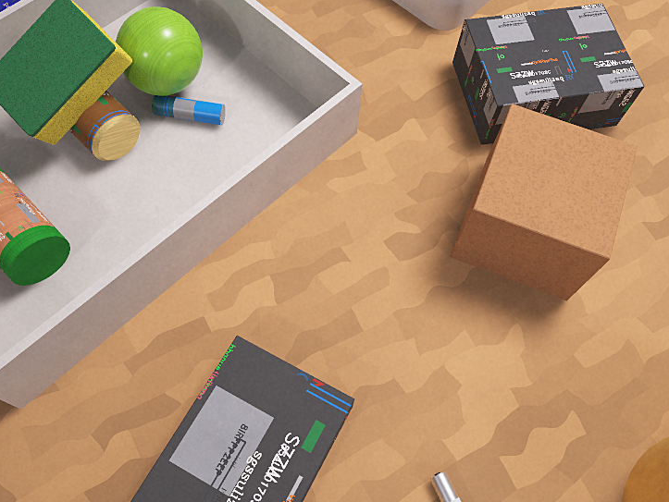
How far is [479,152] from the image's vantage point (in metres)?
0.631

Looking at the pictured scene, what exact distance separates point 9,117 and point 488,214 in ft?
1.588

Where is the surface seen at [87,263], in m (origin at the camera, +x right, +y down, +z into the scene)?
(-0.225, 0.012, 0.560)

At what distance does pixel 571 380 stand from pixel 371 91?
1.161 feet

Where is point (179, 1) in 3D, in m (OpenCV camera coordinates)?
(-0.176, -0.284, 0.705)

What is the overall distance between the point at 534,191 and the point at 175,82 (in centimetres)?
34.8

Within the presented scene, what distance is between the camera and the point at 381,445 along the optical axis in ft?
1.643

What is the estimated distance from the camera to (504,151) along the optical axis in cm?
52.0

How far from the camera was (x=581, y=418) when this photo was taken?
20.29 inches

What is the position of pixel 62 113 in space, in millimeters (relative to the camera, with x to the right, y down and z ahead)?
(-242, -123, 549)

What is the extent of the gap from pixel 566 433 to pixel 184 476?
31.1 cm

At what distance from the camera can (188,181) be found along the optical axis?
1.971ft

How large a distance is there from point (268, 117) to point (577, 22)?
33.0 cm

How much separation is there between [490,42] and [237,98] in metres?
0.264

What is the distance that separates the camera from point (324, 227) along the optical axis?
0.587 metres

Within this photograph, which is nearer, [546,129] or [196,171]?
[546,129]

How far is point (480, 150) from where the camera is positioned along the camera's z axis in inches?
24.88

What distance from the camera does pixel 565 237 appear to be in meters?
0.486

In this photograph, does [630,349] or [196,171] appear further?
[196,171]

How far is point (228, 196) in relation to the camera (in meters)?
0.523
